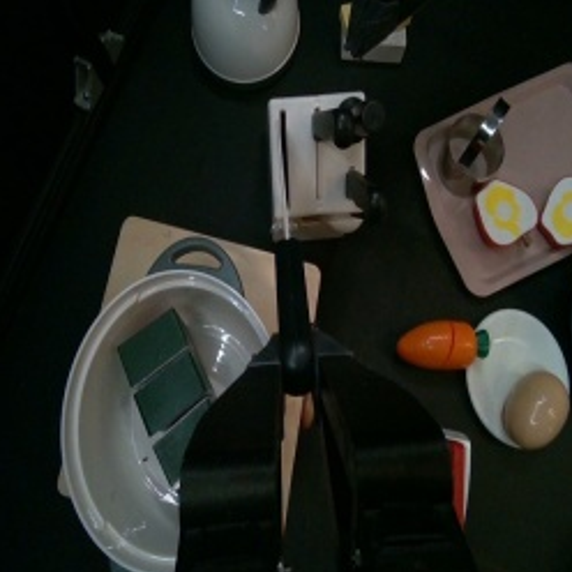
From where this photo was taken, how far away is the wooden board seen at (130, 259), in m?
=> 0.254 m
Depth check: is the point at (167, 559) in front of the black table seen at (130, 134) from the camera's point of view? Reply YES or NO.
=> YES
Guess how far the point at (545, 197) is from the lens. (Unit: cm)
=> 36.8 cm
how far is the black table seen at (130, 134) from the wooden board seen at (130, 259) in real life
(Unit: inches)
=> 7.2 in
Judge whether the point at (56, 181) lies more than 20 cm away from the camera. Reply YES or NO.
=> YES
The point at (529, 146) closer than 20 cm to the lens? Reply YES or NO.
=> NO
